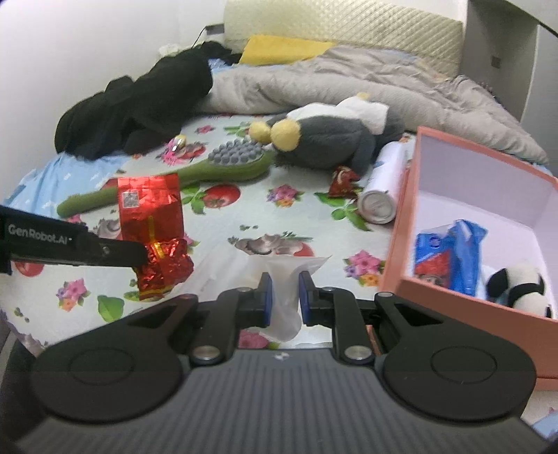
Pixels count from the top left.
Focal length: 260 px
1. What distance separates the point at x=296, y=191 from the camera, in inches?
16.9 inches
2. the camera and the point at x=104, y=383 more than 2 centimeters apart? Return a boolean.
True
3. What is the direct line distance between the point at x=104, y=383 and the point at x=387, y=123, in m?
0.525 meters
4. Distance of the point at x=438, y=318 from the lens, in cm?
6.6 centimeters
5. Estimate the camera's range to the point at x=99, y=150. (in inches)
21.4 inches
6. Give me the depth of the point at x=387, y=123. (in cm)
45.1 centimeters
